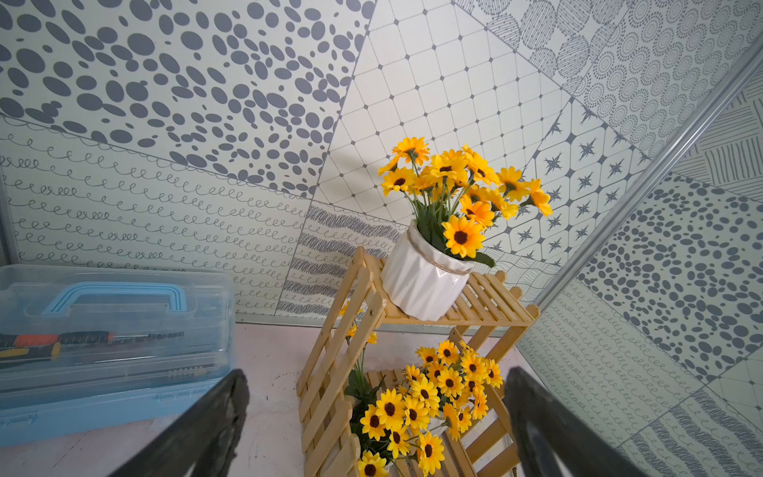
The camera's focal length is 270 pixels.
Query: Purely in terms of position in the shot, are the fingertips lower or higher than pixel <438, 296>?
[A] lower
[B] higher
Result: A
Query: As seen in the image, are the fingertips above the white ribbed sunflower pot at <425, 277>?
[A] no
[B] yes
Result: A
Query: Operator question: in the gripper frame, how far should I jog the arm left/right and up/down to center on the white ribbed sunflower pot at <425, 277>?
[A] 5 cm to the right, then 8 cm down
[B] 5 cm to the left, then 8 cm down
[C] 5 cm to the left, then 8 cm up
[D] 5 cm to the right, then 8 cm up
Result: A
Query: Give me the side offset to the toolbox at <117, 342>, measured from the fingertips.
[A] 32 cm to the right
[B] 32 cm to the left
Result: B
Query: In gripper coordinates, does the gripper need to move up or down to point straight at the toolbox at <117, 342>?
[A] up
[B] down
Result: B
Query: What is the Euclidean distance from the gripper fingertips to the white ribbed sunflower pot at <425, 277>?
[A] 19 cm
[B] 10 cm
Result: A
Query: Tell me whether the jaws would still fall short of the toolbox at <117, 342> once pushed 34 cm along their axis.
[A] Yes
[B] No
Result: B
